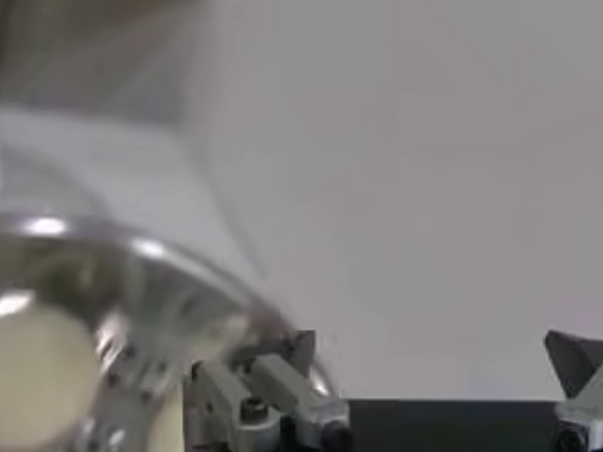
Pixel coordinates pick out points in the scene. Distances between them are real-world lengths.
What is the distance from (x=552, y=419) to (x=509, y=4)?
0.435m

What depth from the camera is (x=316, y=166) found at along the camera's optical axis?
712 mm

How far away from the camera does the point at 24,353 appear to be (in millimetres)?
367

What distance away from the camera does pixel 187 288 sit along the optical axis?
427 millimetres

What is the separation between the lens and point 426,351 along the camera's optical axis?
0.579 meters

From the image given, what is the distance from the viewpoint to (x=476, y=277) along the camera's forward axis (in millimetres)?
530

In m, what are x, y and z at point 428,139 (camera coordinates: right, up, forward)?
(0.124, 0.084, 0.572)

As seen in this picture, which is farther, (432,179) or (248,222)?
(248,222)

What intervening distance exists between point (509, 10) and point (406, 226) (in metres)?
0.226

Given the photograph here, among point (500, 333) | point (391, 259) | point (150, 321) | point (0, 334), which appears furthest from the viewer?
point (391, 259)

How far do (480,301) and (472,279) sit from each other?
0.069 ft

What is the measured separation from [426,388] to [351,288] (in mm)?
141

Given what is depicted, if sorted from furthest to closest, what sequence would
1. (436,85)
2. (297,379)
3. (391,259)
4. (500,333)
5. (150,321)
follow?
(391,259), (436,85), (500,333), (150,321), (297,379)

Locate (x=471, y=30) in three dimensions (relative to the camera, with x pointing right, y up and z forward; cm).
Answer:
(15.4, 17.8, 52.7)

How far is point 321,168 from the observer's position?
0.703 m

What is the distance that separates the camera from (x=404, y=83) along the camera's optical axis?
0.595 m

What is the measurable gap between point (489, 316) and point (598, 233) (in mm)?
129

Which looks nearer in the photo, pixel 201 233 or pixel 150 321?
pixel 150 321

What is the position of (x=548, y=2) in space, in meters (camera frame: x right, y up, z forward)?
(0.202, 0.183, 0.461)

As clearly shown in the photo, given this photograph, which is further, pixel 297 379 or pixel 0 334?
pixel 0 334

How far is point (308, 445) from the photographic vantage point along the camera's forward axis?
150 millimetres

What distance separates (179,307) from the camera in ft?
1.433

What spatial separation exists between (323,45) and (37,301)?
0.431 meters
